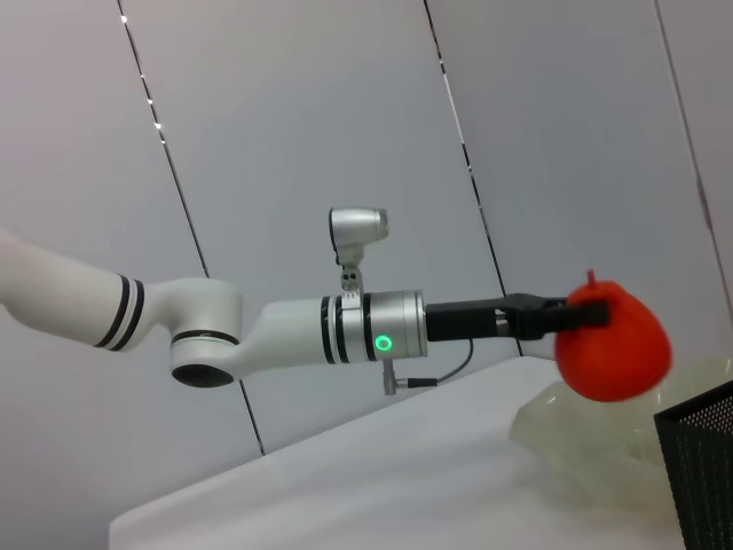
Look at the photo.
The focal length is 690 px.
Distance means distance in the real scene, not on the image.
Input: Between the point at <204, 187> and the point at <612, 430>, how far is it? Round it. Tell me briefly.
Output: roughly 56 cm
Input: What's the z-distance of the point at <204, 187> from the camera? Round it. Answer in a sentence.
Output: It's roughly 88 cm from the lens.
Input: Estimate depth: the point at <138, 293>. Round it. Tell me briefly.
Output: 57 cm or so.
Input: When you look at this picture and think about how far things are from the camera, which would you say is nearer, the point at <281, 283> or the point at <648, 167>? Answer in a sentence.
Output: The point at <648, 167> is closest.
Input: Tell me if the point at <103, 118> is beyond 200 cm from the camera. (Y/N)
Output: N
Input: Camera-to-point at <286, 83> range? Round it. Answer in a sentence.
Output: The depth is 91 cm.
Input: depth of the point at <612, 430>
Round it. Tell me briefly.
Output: Around 62 cm.
